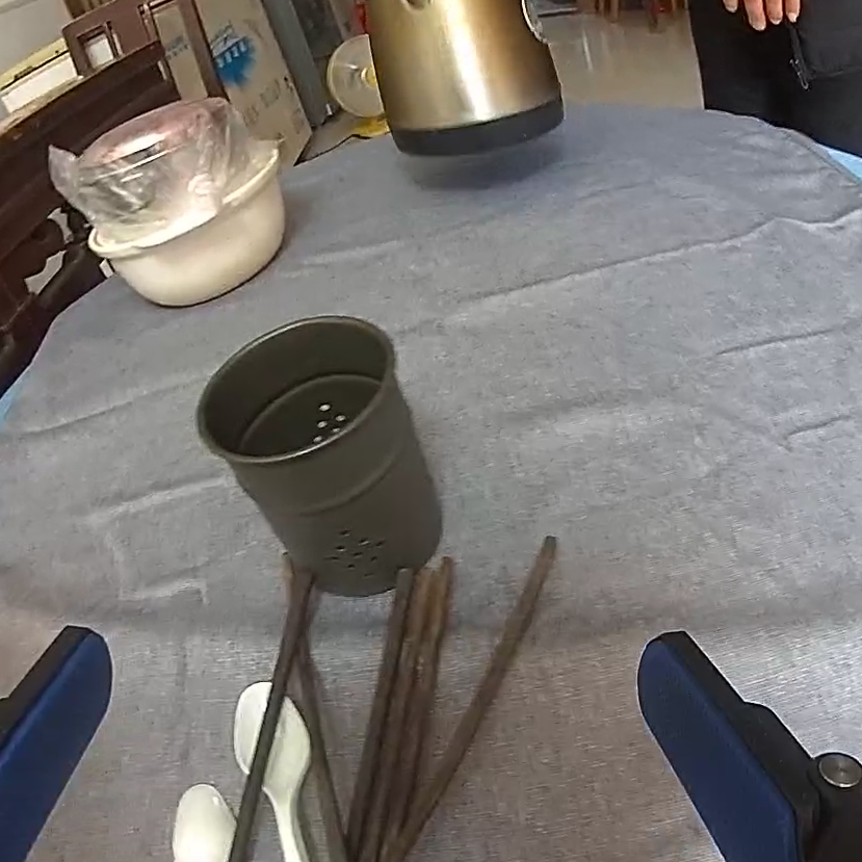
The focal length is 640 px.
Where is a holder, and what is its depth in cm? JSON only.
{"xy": [324, 456], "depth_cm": 22.1}
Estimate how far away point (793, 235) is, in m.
0.371
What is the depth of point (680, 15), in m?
3.030
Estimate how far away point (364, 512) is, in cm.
24.8
